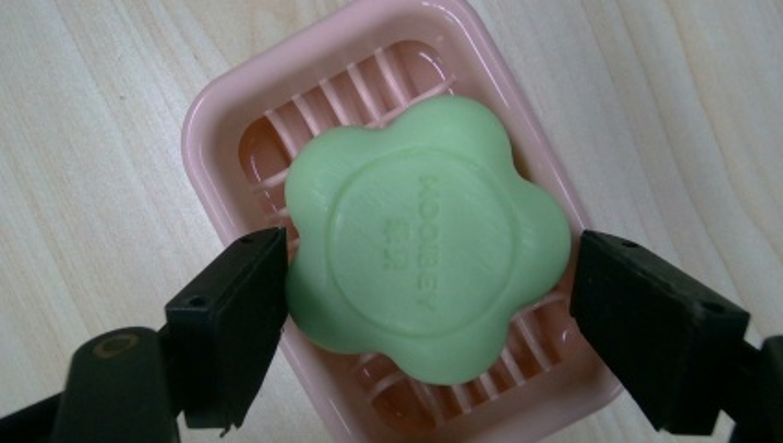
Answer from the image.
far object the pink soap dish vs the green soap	The pink soap dish
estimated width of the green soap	5.3 cm
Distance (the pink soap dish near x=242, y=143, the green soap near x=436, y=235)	6.3 cm
